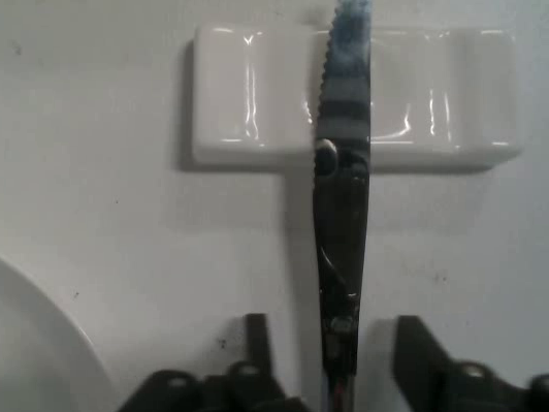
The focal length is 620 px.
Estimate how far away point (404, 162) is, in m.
0.21
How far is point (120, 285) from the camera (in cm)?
21.0
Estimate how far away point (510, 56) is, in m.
0.20
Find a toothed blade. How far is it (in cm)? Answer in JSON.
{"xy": [343, 203], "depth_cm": 20.2}
